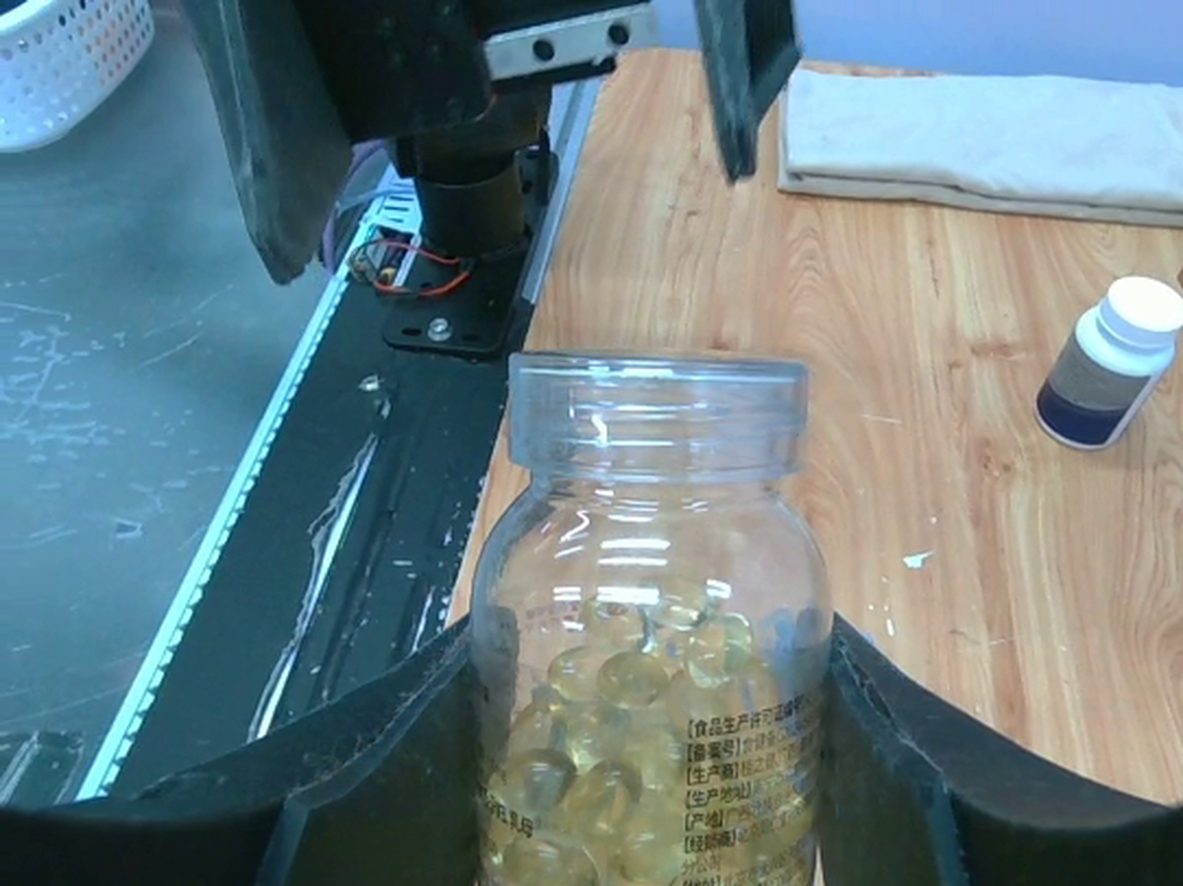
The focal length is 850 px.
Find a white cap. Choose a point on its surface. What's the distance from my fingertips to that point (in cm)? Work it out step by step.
Where the fingertips would meet: pixel (655, 630), depth ≈ 14.9 cm
White cap: pixel (1142, 310), depth ≈ 41.2 cm
Ahead = object depth − fingertip depth = 41.2 − 14.9 = 26.3 cm
Right of the fingertips ≈ 22.7 cm
Down from the fingertips ≈ -12.1 cm
Distance = √(ahead² + right² + down²) = √(26.3² + 22.7² + (-12.1)²) = 36.8 cm
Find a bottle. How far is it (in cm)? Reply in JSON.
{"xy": [651, 590], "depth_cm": 9.7}
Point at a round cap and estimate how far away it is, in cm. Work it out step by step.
Position in the image: (638, 420)
Edges: (509, 417), (804, 421)
Apparent size = √((804 − 509)² + (421 − 417)²) = 295 px
Physical size ≈ 3.6 cm
Distance from the camera = focal length × physical size / apparent size = 850 × 3.6 / 295 = 10.4 cm
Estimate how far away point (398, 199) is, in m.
0.571
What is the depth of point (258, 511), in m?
0.426
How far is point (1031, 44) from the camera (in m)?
0.691
